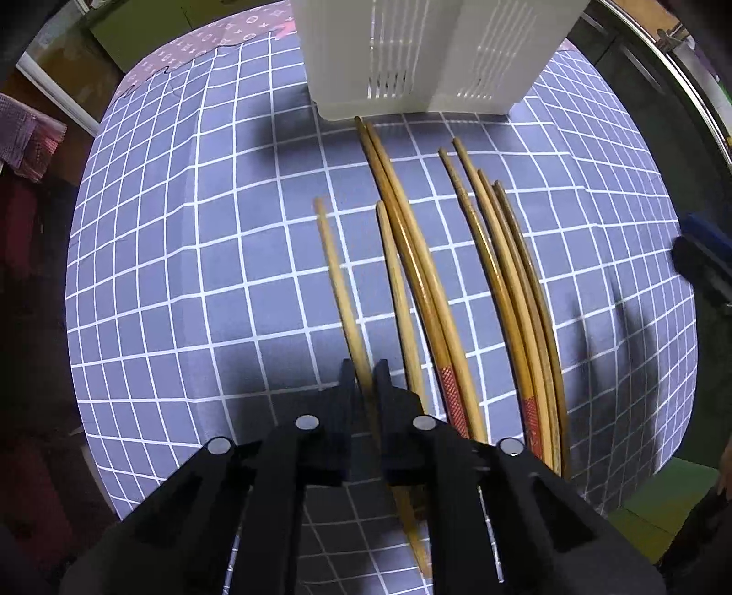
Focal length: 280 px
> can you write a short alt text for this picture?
gripper over thin sticks on a blue checked cloth
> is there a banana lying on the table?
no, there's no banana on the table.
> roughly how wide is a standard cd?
a standard cd is about 12 centimetres across.
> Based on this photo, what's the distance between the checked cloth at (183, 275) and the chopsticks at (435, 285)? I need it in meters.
0.135 m
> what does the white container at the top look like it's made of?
plastic
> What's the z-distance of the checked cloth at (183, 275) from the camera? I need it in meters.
0.135 m
